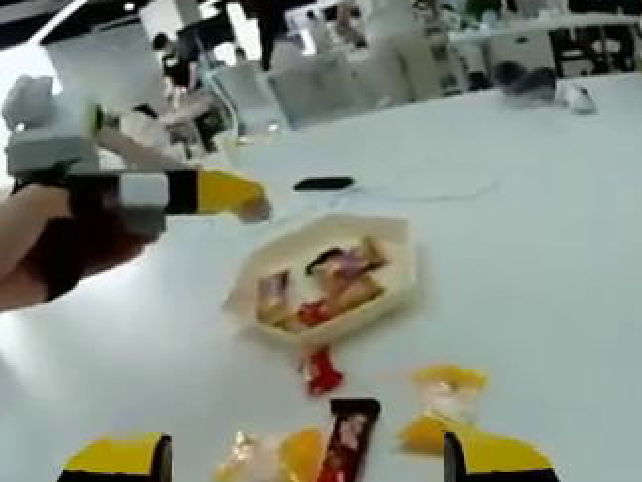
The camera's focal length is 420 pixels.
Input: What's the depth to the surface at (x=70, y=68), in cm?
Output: roughly 448.7 centimetres
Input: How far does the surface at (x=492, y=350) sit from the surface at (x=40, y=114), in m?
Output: roughly 0.367 metres
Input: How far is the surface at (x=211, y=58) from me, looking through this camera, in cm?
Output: roughly 374.7 centimetres
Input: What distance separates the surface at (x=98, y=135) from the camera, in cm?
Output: roughly 26.2 centimetres
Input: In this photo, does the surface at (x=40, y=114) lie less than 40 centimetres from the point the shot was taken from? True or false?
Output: true
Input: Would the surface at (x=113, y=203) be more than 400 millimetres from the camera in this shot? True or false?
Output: false
